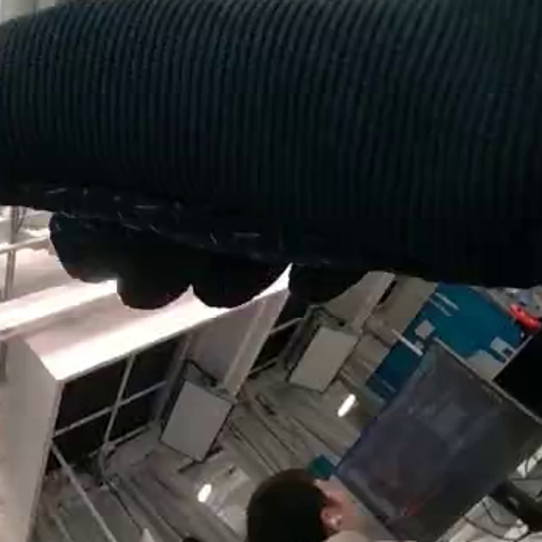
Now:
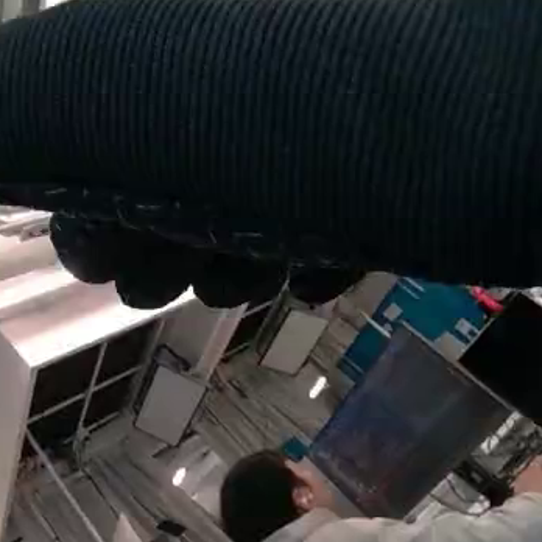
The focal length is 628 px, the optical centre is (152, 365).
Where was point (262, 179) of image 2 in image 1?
on the gripper
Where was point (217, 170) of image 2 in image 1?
on the gripper
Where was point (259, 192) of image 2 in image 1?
on the gripper
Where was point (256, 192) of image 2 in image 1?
on the gripper
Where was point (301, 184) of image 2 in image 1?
on the gripper
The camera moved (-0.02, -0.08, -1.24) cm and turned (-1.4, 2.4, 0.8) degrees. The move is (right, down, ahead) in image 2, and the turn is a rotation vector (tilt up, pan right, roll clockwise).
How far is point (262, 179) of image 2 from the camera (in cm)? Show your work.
In image 1: it moves with the camera, so can't triangulate
Depth by eye ≈ 6.0 cm
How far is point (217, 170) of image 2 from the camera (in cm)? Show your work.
In image 1: it moves with the camera, so can't triangulate
Depth by eye ≈ 6.1 cm
